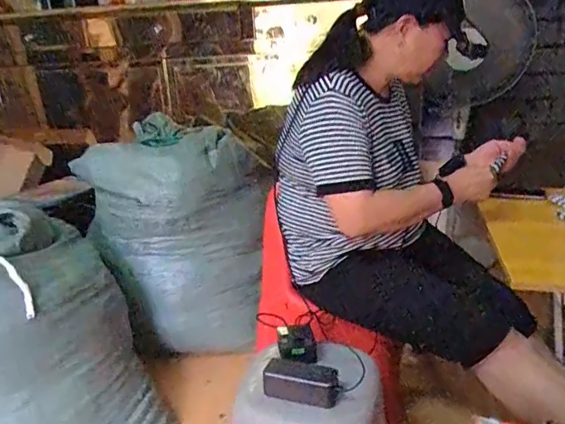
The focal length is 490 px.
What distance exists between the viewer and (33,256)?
1.191 meters

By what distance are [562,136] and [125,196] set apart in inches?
88.54

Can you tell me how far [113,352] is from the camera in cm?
122.3

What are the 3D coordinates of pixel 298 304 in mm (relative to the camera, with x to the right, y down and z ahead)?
(40, 230, 1212)

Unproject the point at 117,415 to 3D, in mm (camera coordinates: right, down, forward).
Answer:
(-379, 466, 1116)

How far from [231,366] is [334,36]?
3.442 feet

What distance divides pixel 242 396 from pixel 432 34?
33.91 inches

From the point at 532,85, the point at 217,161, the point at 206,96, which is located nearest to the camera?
the point at 217,161

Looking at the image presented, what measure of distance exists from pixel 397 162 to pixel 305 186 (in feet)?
0.742

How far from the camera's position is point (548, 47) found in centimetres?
239.5

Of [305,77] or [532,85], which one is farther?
[532,85]

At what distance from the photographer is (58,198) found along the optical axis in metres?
1.870

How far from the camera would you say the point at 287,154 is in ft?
3.694

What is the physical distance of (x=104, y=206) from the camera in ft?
5.018

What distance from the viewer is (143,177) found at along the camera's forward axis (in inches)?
55.94

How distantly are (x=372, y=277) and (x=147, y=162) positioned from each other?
71.4 centimetres

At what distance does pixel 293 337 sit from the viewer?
100.2 centimetres

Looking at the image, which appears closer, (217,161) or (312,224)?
(312,224)

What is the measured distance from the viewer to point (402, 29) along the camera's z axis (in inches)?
40.96

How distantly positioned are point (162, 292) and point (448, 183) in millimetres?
929

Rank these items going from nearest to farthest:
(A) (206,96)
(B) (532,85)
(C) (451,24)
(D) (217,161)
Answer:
(C) (451,24) < (D) (217,161) < (A) (206,96) < (B) (532,85)

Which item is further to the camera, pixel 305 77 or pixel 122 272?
pixel 122 272

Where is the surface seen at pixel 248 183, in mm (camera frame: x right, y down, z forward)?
(-106, -88, 1499)
